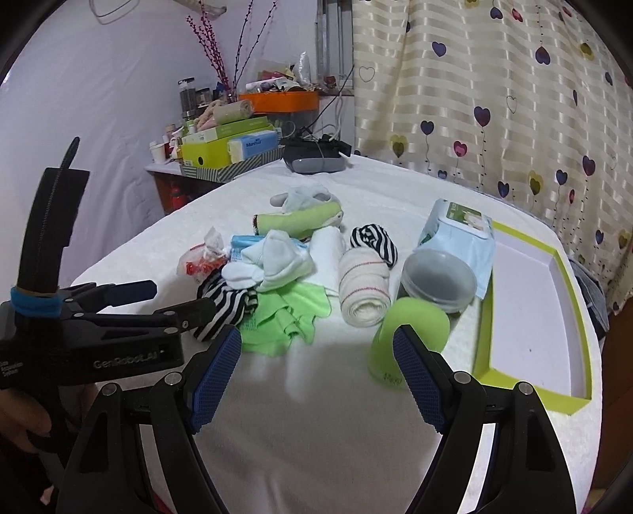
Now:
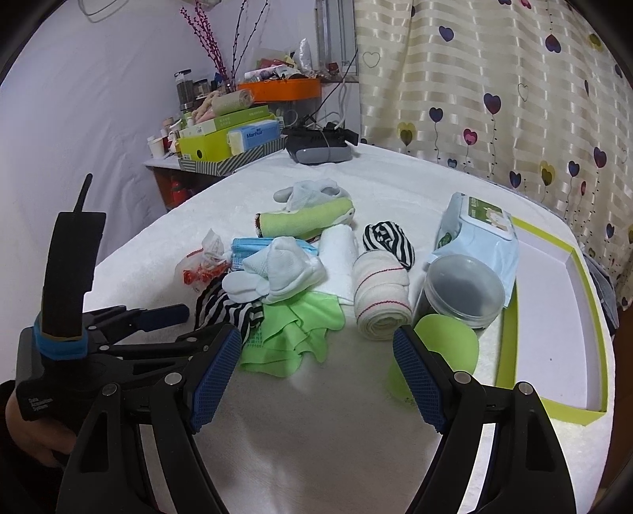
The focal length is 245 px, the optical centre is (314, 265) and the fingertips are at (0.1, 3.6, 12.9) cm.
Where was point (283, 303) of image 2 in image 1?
[276, 292]
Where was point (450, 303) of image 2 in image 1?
[425, 290]
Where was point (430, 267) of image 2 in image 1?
[407, 259]
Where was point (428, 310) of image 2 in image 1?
[403, 295]
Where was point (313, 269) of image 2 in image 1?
[303, 259]
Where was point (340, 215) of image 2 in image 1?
[329, 217]
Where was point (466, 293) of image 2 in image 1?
[441, 282]
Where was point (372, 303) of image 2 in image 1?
[354, 290]
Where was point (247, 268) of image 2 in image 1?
[245, 257]
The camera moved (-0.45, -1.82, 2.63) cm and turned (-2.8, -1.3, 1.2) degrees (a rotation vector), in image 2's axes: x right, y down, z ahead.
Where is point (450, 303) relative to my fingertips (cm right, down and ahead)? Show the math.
Same point in image 1: (425, 290)
Lens distortion: too large to triangulate
Estimated depth ≈ 15.0 cm
Right of the camera ≈ 9.4 cm
Down from the camera ≈ 2.6 cm
Offset = (right, down, depth) - fingertips = (9.4, 2.6, 15.0) - (0.1, 3.6, 12.9) = (9.3, -1.0, 2.1) cm
Between the fingers? no
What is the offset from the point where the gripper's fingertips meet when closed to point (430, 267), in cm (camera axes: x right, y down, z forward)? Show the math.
Same point in image 1: (407, 259)
Lens distortion: small
Without the rotation = (407, 259) rotated by (2.8, 1.3, -1.2) degrees = (413, 245)
Shift in y = 245 - 267 = -22 px
Pixels from centre = 245 - 265 = -20 px
Depth = (focal length × move down - pixels from centre × move ahead) / shift = (245 × (-1.82) - (-20) × 2.63) / (-22) = (-445.9 - (-52.6)) / (-22) = -393.3 / (-22) = 17.9 cm
Right of the camera ≈ 9.2 cm
Down from the camera ≈ 0.1 cm
Offset = (right, down, depth) - fingertips = (9.2, 0.1, 17.9) - (0.1, 3.6, 12.9) = (9.1, -3.5, 5.0) cm
Between the fingers? no
